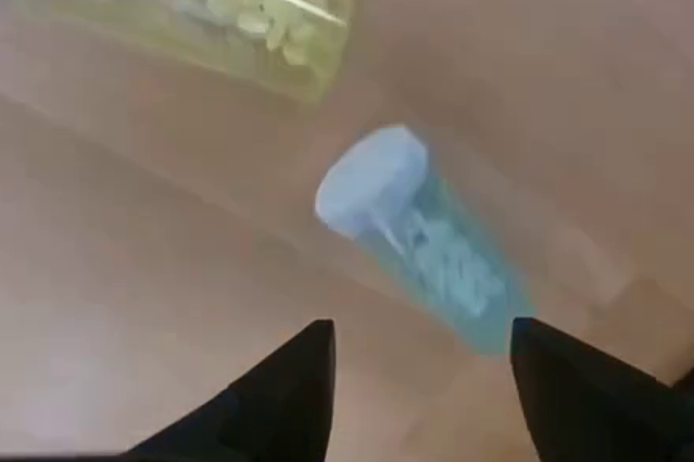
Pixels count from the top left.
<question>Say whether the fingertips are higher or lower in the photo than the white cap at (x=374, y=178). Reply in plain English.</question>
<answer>In the photo, the fingertips appear lower than the white cap at (x=374, y=178).</answer>
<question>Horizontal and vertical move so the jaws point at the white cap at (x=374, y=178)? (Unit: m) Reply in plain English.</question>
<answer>To center the white cap at (x=374, y=178) on the tool axis, the gripper moves 0.011m to the left and 0.033m up.</answer>
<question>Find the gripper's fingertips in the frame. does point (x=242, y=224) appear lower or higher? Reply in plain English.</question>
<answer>Point (x=242, y=224) is higher in the frame.</answer>
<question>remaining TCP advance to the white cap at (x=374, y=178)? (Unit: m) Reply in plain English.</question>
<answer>Depth-wise, along the approach, the white cap at (x=374, y=178) lies in front of the fingers by 0.015m.</answer>
